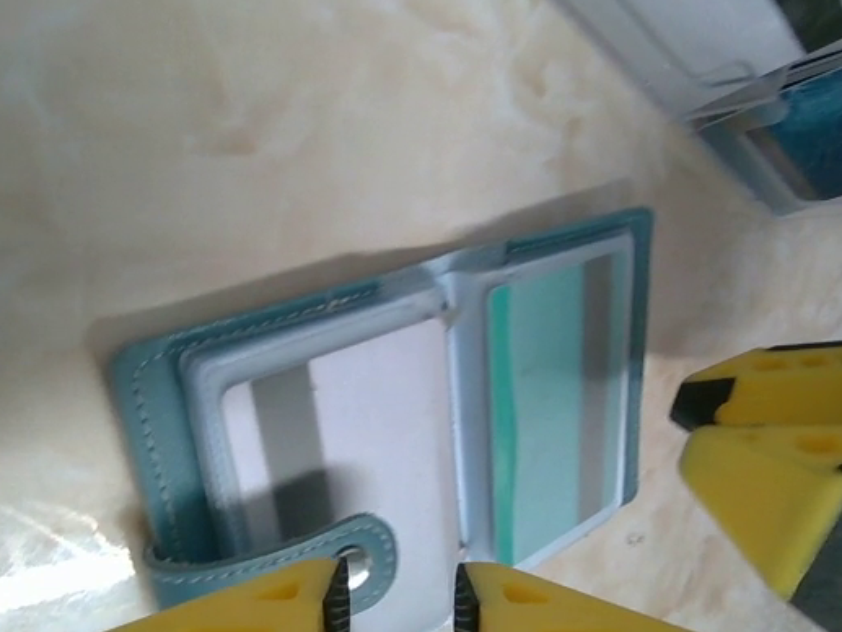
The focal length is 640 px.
Relative to the gripper's fingertips, the card holder at <377, 401> is positioned 0.2 inches left, 0.0 inches up and 2.1 inches forward.
The forward distance from the fingertips along the gripper's pointing direction to the loose credit cards at <841, 122> is 5.6 inches.
To line up with the loose credit cards at <841, 122>, the gripper must shift right.
